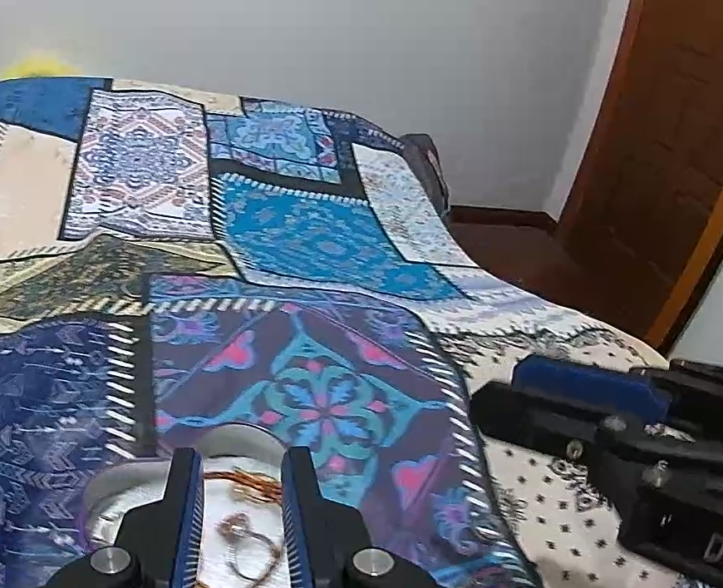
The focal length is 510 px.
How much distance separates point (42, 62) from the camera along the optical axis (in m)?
1.06

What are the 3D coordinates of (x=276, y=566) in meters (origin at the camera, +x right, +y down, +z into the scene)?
(-0.030, 0.109, 0.182)

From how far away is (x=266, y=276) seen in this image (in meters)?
0.42

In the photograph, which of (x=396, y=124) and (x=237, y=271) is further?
(x=396, y=124)

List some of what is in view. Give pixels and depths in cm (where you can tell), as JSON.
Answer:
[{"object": "patchwork bedspread", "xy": [45, 431], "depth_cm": 21.3}, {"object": "small ring", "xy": [234, 532]}, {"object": "white heart-shaped dish", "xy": [243, 444], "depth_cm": 22.4}, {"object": "wooden door", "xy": [693, 75]}]

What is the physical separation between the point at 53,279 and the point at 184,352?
0.595 ft

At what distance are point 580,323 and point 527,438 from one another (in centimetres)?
37.2

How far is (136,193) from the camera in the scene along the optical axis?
0.54 m

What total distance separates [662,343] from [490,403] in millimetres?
1300

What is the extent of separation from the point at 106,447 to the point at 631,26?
2.34 meters

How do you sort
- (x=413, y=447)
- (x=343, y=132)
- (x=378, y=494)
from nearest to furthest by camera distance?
(x=378, y=494)
(x=413, y=447)
(x=343, y=132)

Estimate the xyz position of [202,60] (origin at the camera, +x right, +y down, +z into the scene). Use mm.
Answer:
(-415, -670, 1287)

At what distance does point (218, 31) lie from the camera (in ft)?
4.13

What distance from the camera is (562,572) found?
0.26 meters

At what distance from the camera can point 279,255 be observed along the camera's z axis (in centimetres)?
50.4

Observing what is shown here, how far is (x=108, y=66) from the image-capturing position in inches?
45.92

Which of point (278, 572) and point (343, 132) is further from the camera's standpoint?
point (343, 132)

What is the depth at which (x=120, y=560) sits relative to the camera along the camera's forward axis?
68mm
